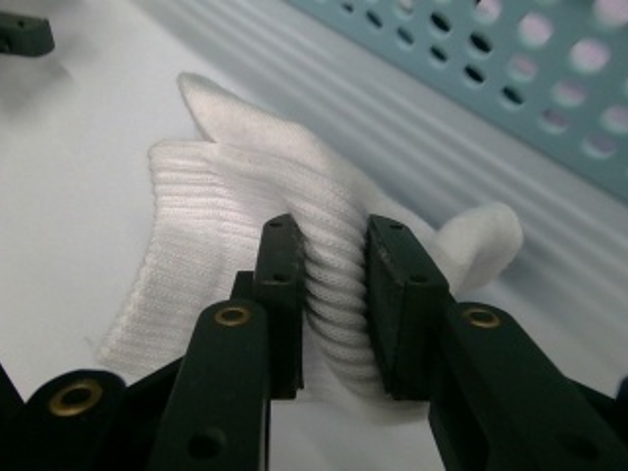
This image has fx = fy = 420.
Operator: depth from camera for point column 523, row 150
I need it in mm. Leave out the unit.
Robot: 161
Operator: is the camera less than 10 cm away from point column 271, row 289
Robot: Yes.
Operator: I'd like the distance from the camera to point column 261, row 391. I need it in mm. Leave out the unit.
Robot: 55
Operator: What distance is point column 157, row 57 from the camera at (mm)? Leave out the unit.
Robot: 214
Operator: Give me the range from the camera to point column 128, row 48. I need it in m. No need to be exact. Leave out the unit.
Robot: 0.22
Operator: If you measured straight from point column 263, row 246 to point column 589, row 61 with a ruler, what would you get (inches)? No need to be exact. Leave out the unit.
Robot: 4
